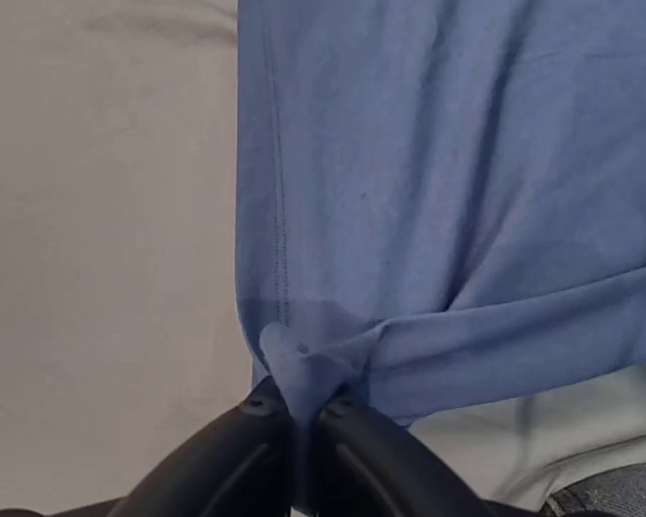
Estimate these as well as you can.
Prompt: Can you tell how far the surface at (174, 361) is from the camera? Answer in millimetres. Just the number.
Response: 172

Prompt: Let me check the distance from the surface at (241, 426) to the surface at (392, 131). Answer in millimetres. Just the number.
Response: 150

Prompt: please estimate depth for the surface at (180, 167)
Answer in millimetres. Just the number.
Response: 206

